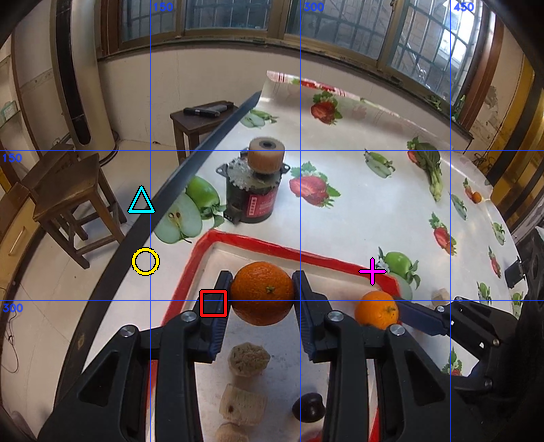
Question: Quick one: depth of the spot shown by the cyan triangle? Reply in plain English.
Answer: The spot shown by the cyan triangle has a depth from the camera of 1201 millimetres.

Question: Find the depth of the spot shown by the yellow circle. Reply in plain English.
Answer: In this image, the depth of the spot shown by the yellow circle is roughly 172 millimetres.

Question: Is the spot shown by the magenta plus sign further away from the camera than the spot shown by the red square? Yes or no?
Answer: yes

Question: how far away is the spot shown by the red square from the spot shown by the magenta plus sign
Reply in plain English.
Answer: A string stretched from the spot shown by the magenta plus sign to the spot shown by the red square would measure 164 millimetres.

